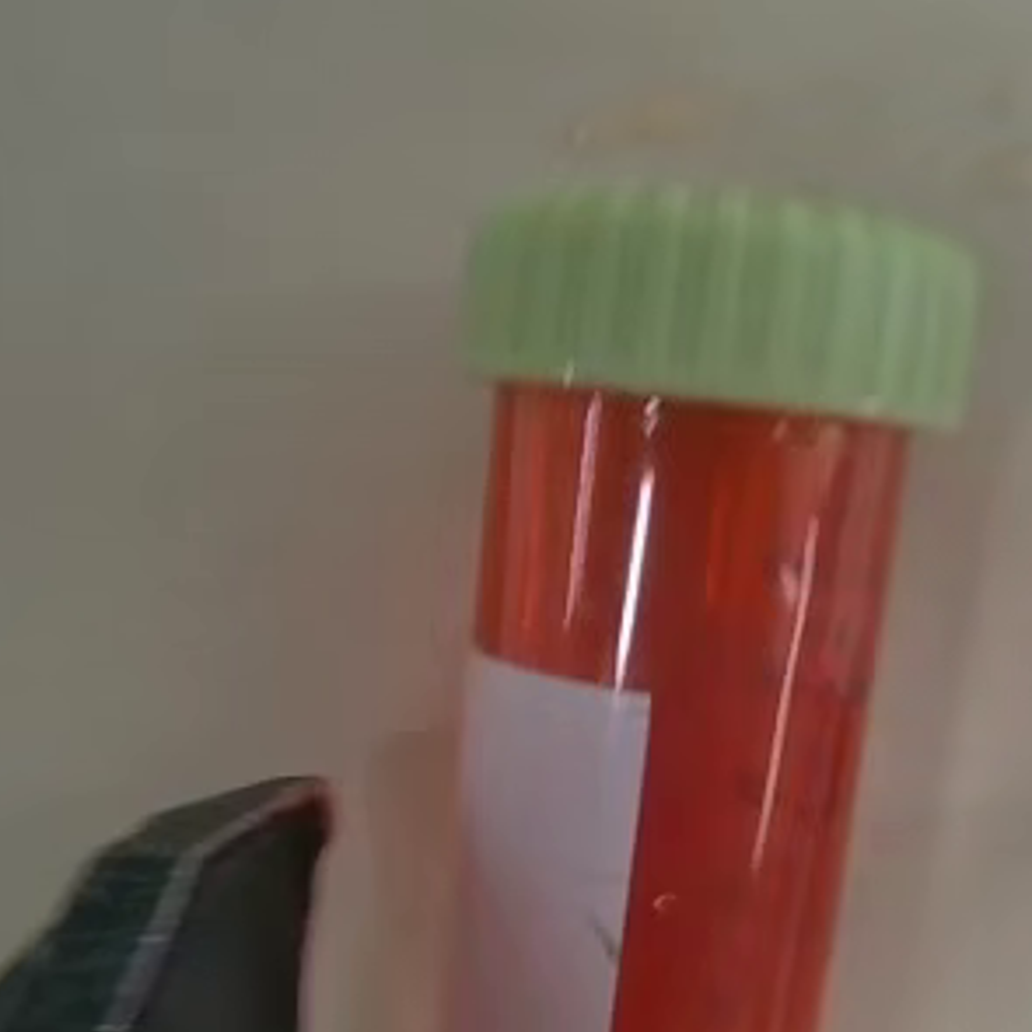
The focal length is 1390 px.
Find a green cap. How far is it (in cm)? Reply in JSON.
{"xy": [701, 292], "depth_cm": 8.7}
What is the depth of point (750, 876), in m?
0.09
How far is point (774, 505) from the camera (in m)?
0.09
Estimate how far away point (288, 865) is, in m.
0.09
